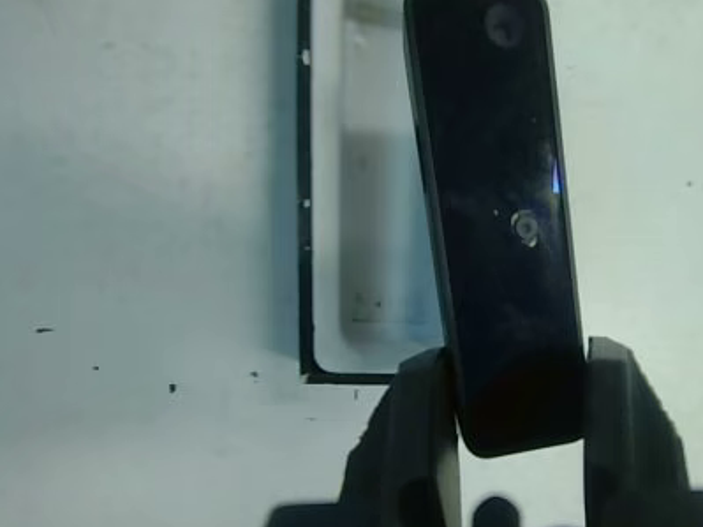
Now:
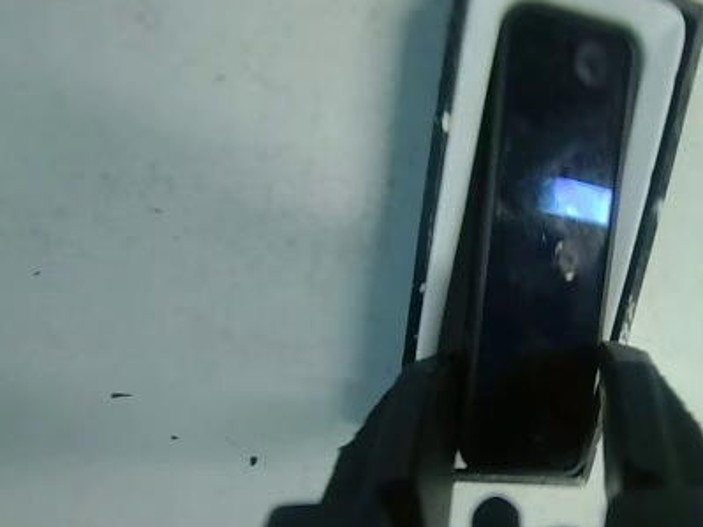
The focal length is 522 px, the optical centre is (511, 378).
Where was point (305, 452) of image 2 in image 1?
[222, 378]
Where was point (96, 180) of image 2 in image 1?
[11, 140]
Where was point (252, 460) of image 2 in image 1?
[171, 388]
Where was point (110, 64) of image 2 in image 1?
[18, 42]
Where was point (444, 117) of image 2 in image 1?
[304, 53]
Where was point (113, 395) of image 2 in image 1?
[38, 330]
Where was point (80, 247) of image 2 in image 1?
[1, 199]
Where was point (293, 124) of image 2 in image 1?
[176, 79]
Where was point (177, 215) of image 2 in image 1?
[82, 165]
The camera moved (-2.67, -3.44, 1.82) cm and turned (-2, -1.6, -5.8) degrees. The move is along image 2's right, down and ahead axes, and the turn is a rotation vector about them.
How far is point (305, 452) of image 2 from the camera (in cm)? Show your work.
In image 1: (222, 378)
Lens distortion: small
Without the rotation = (222, 378) rotated by (2, 1.6, 5.8) degrees = (243, 332)
Parallax in y = 332 - 452 = -120 px
Pixels from centre = 332 - 378 = -46 px
Depth = (focal length · move down - pixels from centre · move ahead) / parallax = (522 · (-3.44) - (-46) · 1.82) / (-120) = (-1795.68 - (-83.72)) / (-120) = -1711.96 / (-120) = 14.3 cm
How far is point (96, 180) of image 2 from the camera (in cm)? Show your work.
In image 1: (11, 140)
Lens distortion: too large to triangulate
Estimated depth ≈ 11.0 cm
